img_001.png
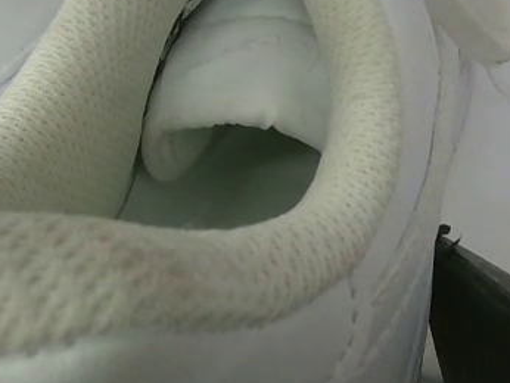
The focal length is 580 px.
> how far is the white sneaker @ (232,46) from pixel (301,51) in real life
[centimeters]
1.3 cm.
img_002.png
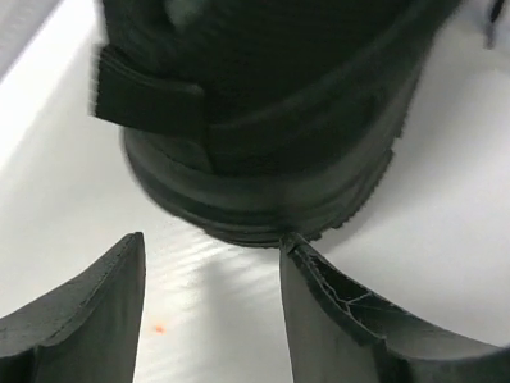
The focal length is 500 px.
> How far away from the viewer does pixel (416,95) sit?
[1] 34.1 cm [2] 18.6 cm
2
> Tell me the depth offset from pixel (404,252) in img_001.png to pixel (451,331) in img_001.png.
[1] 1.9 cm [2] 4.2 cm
2
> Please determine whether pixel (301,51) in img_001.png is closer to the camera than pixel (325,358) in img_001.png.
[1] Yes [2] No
2
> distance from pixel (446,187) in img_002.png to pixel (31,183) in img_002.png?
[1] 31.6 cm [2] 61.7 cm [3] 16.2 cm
3
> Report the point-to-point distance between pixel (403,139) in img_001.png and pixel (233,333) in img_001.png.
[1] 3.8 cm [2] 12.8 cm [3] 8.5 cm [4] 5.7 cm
1
